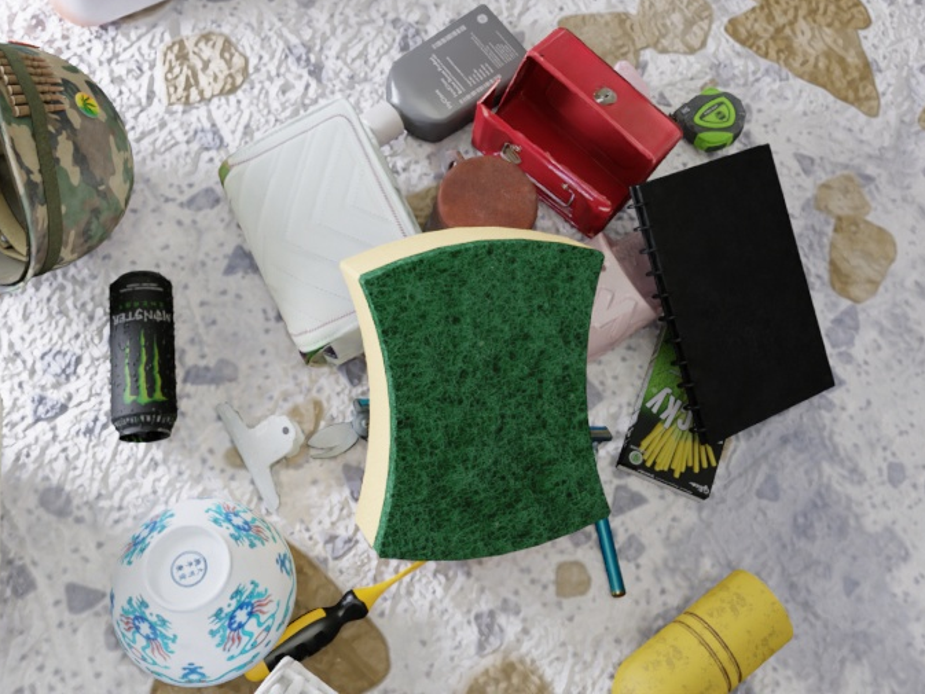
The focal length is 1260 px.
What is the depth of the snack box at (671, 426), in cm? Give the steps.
Edges: (664, 332), (619, 468)
Actual size parallel to the image plane ≈ 12.7 cm
Size in the image = sqrt((664 - 619)^2 + (468 - 332)^2) = 143 px
Distance from the camera = focal length * actual size / size in the image = 1260 * 12.7 / 143 = 111.9 cm
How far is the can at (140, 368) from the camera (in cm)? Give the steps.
Edges: (142, 271), (144, 442)
Actual size parallel to the image plane ≈ 14.1 cm
Size in the image = sqrt((144 - 142)^2 + (442 - 271)^2) = 171 px
Distance from the camera = focal length * actual size / size in the image = 1260 * 14.1 / 171 = 103.9 cm
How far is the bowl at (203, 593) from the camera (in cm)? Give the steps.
Edges: (203, 498), (203, 686)
Actual size parallel to the image plane ≈ 14.3 cm
Size in the image = 686 - 498 = 188 px
Distance from the camera = focal length * actual size / size in the image = 1260 * 14.3 / 188 = 95.8 cm
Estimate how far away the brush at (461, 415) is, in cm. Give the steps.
Edges: (471, 228), (471, 560)
Actual size parallel to the image plane ≈ 26.4 cm
Size in the image = 560 - 228 = 332 px
Distance from the camera = focal length * actual size / size in the image = 1260 * 26.4 / 332 = 100.2 cm
